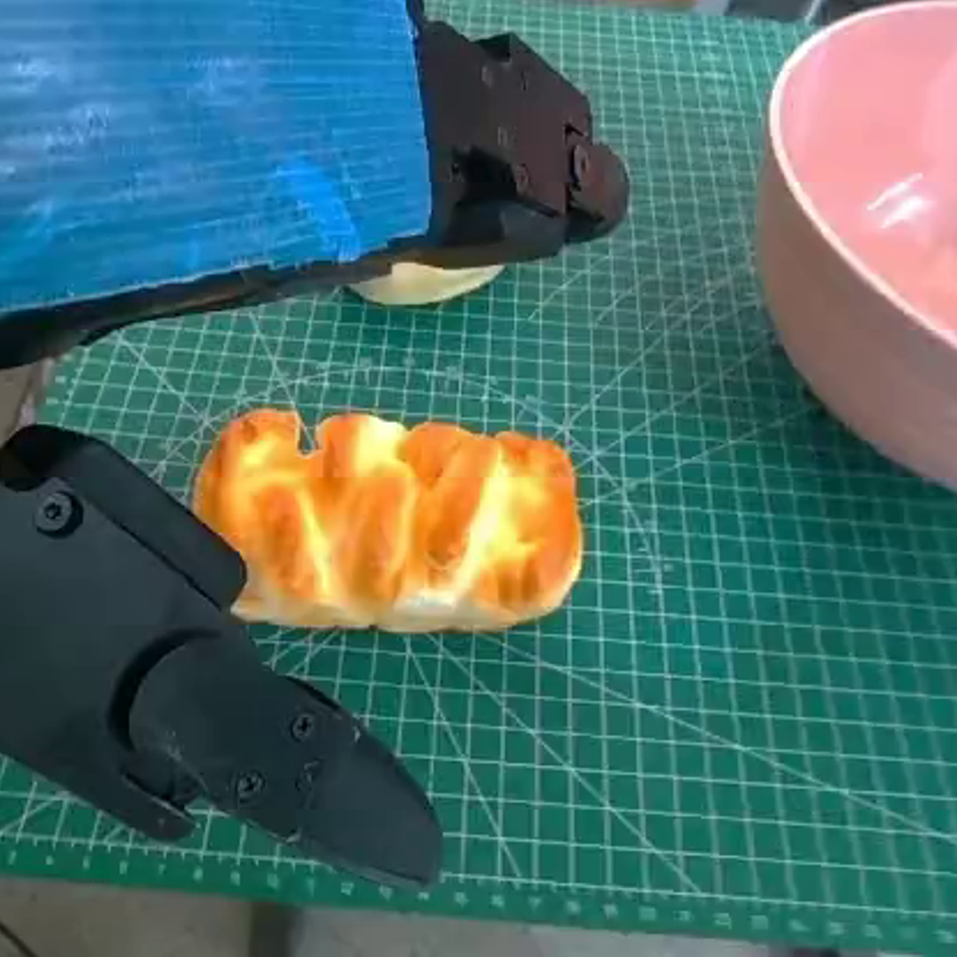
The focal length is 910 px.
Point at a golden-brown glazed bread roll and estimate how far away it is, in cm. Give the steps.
Position in the image: (434, 524)
Edge pixels: (383, 627), (393, 423)
Size in the image = √((393 - 383)² + (627 - 423)²) = 204 px
True size ≈ 6.0 cm
Depth = focal length × true size / size in the image = 910 × 6.0 / 204 = 26.8 cm
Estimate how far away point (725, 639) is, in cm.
27.9
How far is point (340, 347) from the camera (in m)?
0.34
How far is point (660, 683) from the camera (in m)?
0.27
